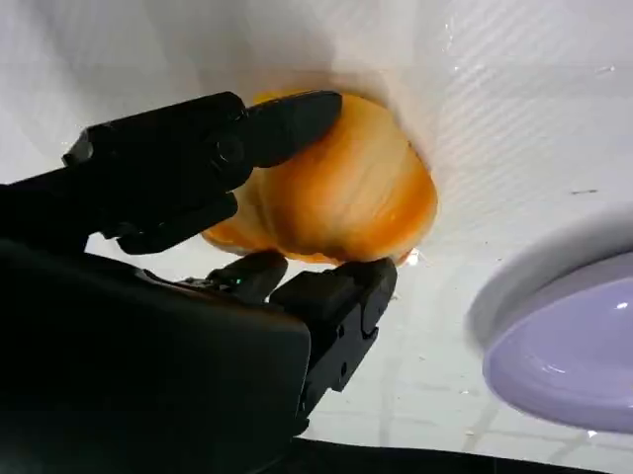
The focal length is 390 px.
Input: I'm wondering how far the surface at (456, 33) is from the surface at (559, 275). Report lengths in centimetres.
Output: 13.5 centimetres
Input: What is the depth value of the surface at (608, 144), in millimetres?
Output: 144 millimetres
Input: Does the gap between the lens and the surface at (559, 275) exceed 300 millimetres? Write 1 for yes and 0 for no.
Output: 0
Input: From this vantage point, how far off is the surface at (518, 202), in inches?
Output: 6.7 inches
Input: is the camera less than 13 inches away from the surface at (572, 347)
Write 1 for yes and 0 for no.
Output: 1
